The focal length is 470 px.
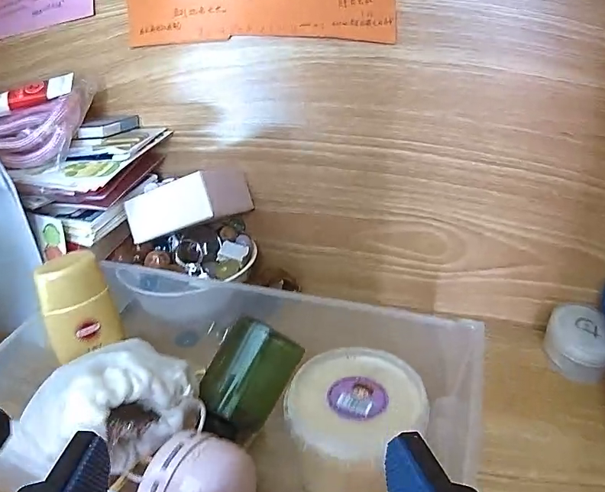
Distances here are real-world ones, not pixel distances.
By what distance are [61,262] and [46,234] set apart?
0.077 m

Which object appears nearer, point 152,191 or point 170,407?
point 170,407

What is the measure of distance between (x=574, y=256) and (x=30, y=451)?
38.6 centimetres

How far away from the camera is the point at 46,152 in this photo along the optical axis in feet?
1.003

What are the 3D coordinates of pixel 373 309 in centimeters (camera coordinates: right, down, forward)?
(4.0, 3.4, 26.0)

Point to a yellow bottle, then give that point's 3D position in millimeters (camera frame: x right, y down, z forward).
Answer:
(77,312), at (-131, 36, 251)

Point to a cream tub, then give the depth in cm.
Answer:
(356, 426), 19.7 cm

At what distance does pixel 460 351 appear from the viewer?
249 millimetres

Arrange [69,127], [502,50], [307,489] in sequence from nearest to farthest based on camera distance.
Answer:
[307,489] < [502,50] < [69,127]

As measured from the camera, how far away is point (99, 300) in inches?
10.20

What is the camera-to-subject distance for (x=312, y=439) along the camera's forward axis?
192mm

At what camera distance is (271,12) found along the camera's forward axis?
31.4cm

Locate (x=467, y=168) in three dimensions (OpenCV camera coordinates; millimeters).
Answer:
(122, -60, 332)

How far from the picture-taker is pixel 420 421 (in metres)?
0.197

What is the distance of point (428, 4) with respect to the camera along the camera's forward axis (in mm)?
286

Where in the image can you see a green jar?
[253,373]

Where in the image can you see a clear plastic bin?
(451, 350)

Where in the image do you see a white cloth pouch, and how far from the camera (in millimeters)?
[108,388], 181 millimeters

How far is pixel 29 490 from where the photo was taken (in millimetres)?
73

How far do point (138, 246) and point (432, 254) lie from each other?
9.12 inches

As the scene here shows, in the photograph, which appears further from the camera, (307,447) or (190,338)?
(190,338)

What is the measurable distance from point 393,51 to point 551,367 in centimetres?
25.9
